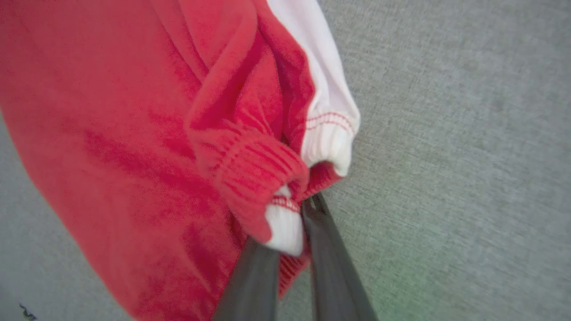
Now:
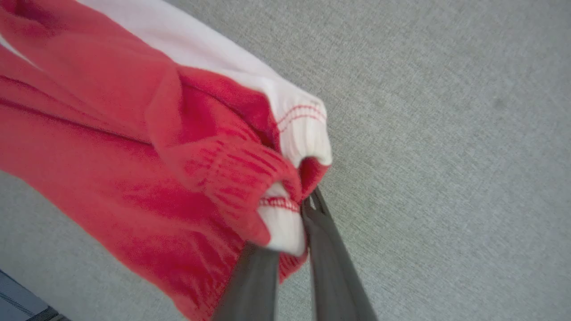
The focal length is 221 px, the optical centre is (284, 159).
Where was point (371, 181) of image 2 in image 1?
[491, 172]
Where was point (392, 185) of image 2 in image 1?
[524, 171]
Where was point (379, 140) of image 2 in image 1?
[485, 113]
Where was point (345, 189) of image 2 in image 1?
[455, 189]
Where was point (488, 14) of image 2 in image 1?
out of view
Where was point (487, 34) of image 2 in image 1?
out of view
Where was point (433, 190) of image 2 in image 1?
out of view
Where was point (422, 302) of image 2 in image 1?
out of view
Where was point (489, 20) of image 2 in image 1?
out of view
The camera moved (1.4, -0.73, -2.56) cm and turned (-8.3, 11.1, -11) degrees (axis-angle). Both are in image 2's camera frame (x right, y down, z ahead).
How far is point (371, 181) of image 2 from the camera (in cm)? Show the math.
In image 1: (491, 172)
Lens distortion: too large to triangulate
Depth ≈ 12.8 cm
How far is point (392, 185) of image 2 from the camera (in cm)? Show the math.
In image 1: (524, 171)
Lens distortion: too large to triangulate
Depth ≈ 12.8 cm
